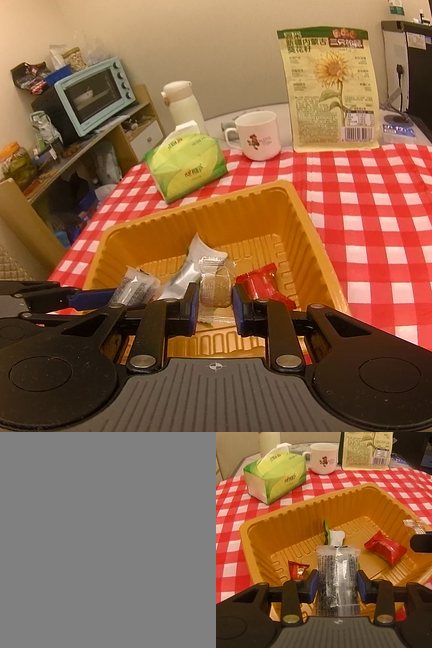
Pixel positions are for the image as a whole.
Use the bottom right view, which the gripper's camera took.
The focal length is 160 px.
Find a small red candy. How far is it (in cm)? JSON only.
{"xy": [297, 570], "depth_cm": 22.3}
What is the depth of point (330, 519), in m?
0.299
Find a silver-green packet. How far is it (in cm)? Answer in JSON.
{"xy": [334, 538], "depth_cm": 27.3}
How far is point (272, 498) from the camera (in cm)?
34.0
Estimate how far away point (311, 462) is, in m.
0.440
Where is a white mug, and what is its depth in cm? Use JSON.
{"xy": [324, 458], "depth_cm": 41.6}
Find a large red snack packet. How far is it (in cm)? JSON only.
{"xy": [385, 548], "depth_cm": 25.5}
